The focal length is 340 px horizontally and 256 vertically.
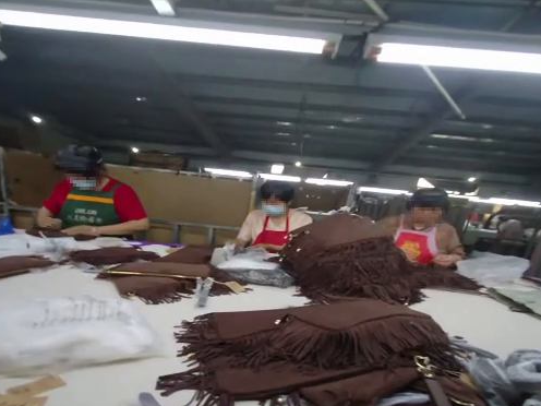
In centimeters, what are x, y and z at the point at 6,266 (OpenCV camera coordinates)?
(-80.5, 25.9, 102.2)

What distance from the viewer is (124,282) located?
3.338 ft

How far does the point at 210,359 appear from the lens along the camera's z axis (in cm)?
55.3

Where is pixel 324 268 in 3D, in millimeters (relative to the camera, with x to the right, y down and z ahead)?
(179, 284, 1088)

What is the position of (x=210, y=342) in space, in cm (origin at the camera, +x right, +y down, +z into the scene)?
(-11.9, 36.3, 61.2)

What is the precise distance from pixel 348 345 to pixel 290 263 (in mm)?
669

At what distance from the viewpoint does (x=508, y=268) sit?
1.503 meters

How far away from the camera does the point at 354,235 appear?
1197mm

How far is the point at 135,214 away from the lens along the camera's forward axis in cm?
207.6

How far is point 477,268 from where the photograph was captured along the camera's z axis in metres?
1.495

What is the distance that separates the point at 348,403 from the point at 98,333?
1.466ft

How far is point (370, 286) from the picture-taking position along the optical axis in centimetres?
103.2

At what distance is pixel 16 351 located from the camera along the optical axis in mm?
479

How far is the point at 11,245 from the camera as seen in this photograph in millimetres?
1357
